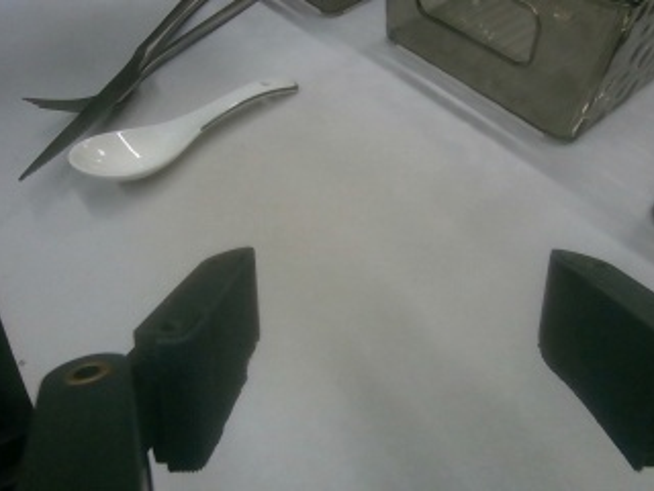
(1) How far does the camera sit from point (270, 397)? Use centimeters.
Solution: Approx. 17.7cm
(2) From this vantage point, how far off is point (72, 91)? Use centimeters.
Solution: Approx. 30.8cm
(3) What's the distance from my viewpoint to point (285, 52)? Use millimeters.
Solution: Approx. 308mm
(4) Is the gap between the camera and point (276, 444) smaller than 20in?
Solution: Yes
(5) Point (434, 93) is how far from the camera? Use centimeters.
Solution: Approx. 26.7cm
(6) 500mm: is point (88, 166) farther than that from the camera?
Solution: No
